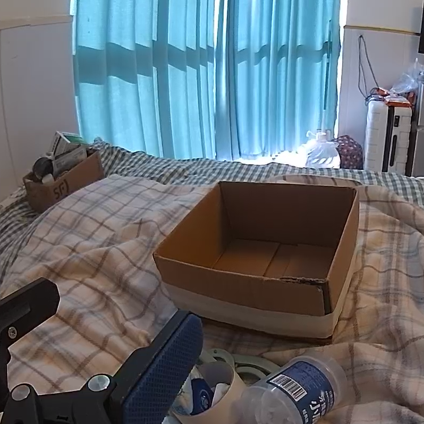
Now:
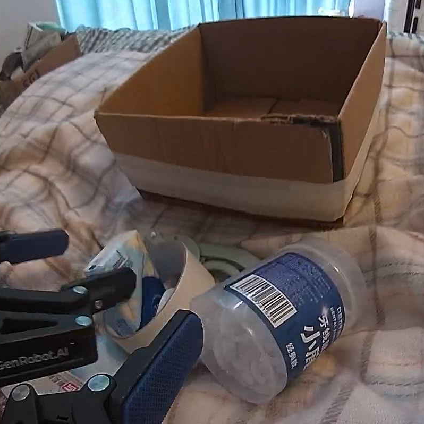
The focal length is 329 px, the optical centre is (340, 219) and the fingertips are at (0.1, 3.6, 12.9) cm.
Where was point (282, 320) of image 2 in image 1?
[299, 397]
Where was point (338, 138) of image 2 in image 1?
[327, 291]
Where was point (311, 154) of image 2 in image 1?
[311, 300]
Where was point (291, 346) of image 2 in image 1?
[305, 411]
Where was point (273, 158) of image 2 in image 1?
[287, 301]
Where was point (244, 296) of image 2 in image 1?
[277, 385]
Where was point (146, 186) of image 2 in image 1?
[187, 308]
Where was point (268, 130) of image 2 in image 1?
[284, 286]
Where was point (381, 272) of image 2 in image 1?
[356, 369]
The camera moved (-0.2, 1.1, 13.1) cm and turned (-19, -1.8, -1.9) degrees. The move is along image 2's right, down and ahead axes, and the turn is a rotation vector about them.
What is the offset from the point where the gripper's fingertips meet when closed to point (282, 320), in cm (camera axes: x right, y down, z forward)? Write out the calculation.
Same point in image 1: (299, 397)
Lens distortion: too large to triangulate
Estimated depth ≈ 13.9 cm
Right of the camera ≈ -2.6 cm
Down from the camera ≈ 4.5 cm
From the fingertips = (right, down, depth) − fingertips = (-2.6, 4.5, 13.9) − (0.1, 3.6, 12.9) = (-2.7, 0.9, 1.0) cm
Is that point where the fingertips would close? maybe
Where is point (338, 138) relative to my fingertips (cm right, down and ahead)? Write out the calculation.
Same point in image 1: (327, 291)
Lens distortion: too large to triangulate
Estimated depth ≈ 18.7 cm
Right of the camera = (x − centre x) × depth ÷ focal length = (338 − 340) × 18.7 ÷ 329 = -0.1 cm
Down from the camera = (y − centre y) × depth ÷ focal length = (138 − 219) × 18.7 ÷ 329 = -4.6 cm
From the fingertips = (right, down, depth) − fingertips = (-0.1, -4.6, 18.7) − (0.1, 3.6, 12.9) = (-0.2, -8.2, 5.8) cm
Is that point where the fingertips would close? no
